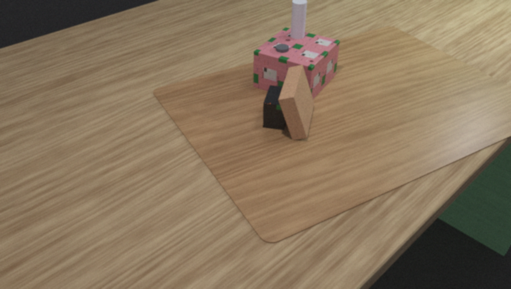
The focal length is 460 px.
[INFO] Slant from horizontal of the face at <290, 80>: 19°
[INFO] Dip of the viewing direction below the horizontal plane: 38°
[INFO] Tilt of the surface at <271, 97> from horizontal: 0°
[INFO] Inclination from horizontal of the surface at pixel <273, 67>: 90°
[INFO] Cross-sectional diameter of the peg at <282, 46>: 0.02m
